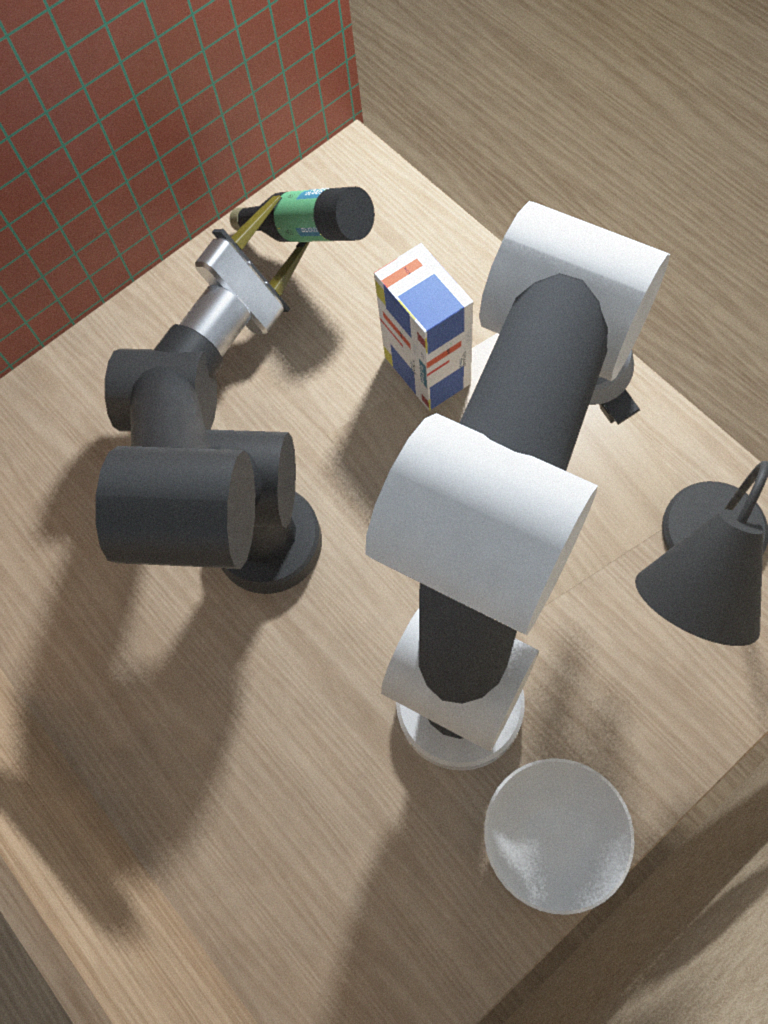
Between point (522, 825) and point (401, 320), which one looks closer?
point (522, 825)

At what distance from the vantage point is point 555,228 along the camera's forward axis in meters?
0.721

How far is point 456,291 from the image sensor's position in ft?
3.442

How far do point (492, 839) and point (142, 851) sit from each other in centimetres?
36.5

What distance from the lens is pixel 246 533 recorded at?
0.802 m

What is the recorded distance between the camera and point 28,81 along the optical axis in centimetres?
98.6

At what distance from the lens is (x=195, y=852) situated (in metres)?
1.022

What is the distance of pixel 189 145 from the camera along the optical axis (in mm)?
1197

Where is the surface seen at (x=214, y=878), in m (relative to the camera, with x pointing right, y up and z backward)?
(-0.175, -0.378, -1.011)

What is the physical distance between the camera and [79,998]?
2.135ft

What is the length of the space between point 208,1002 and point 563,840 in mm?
375

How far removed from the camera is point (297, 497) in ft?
3.700

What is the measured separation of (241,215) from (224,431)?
1.399ft

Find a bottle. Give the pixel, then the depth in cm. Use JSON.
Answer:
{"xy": [314, 215], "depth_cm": 113.5}

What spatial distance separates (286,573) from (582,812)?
1.322ft

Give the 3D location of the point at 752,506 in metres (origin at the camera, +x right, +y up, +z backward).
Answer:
(0.317, 0.005, -0.844)

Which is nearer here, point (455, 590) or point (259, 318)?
point (455, 590)

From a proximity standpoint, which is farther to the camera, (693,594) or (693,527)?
(693,527)
